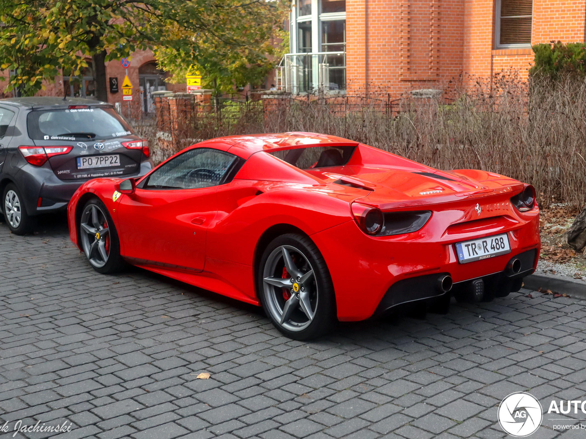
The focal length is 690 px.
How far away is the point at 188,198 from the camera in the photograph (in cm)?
579

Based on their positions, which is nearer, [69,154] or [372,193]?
[372,193]

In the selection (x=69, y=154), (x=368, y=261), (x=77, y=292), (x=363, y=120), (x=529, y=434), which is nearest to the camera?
(x=529, y=434)

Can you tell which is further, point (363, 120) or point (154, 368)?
point (363, 120)

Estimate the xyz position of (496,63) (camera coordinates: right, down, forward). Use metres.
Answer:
(5.92, -4.55, 19.89)

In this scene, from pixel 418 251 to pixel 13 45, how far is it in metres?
11.4

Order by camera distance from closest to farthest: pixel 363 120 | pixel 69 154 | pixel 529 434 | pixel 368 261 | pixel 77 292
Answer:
pixel 529 434 < pixel 368 261 < pixel 77 292 < pixel 69 154 < pixel 363 120

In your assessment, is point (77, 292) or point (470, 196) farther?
point (77, 292)

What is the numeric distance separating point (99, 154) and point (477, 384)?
21.3 ft

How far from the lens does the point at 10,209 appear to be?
923 centimetres

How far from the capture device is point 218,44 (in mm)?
14856

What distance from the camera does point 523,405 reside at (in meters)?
3.70

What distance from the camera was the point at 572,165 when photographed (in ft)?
28.0

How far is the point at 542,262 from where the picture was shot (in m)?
6.55

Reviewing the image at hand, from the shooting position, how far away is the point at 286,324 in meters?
4.92

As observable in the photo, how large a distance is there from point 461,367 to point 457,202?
1.11 metres

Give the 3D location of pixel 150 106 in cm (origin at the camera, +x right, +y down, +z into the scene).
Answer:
(-330, -262, 1606)

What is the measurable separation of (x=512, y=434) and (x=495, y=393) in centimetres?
48

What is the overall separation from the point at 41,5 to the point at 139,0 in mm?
1787

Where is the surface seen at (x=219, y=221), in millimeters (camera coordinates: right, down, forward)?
(-573, 12, 5429)

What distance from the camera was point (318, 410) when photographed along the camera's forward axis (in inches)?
148

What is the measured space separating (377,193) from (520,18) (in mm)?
17246

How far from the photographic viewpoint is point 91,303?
599 centimetres
